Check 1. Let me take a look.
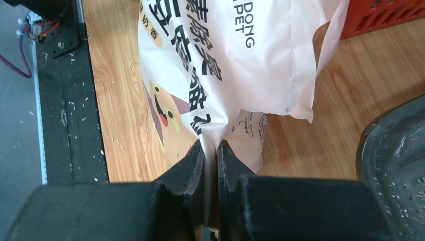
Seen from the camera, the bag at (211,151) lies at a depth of 11.7 cm.
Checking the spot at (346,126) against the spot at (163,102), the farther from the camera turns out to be the spot at (346,126).
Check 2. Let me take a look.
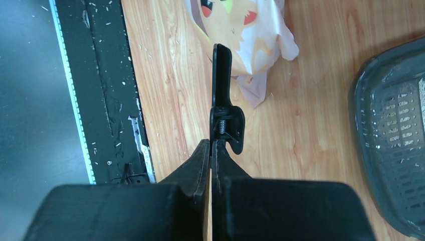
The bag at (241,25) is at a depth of 22.2 cm.
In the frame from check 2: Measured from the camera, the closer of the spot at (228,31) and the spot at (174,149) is the spot at (228,31).
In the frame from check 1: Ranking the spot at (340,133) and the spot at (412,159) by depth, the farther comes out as the spot at (340,133).
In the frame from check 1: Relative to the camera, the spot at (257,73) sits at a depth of 15.5 cm.
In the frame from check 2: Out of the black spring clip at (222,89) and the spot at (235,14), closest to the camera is the black spring clip at (222,89).
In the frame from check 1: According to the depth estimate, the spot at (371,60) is 26.5 cm from the camera.
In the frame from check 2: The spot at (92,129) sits 39.6 cm from the camera.
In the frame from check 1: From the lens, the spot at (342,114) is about 26.4 cm away.
